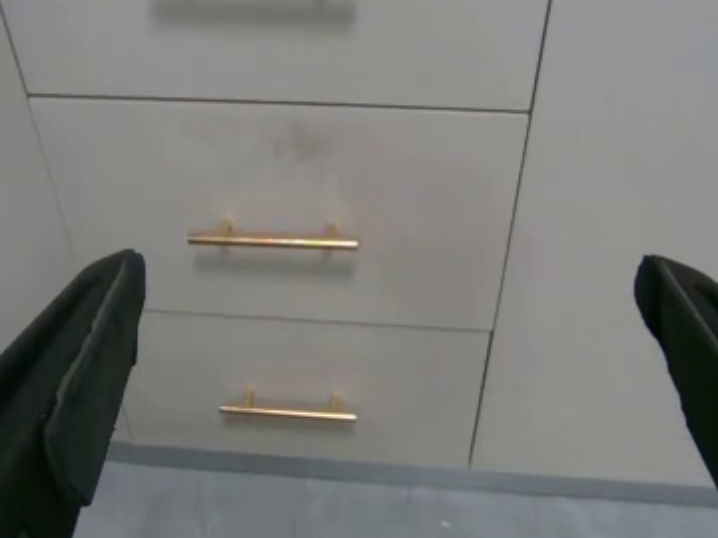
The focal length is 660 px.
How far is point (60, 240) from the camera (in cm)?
62.2
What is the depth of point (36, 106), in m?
0.53
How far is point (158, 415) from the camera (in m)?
0.78
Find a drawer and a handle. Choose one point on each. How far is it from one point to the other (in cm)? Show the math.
Drawer: at (411, 28), depth ≈ 46.3 cm
Handle: at (332, 415), depth ≈ 71.7 cm
Offset across the image ≈ 33.0 cm
Depth offset = 71.7 - 46.3 = 25.4 cm
Total distance = sqrt(offset across the image^2 + depth offset^2) = sqrt(33.0^2 + 25.4^2) = 41.6 cm
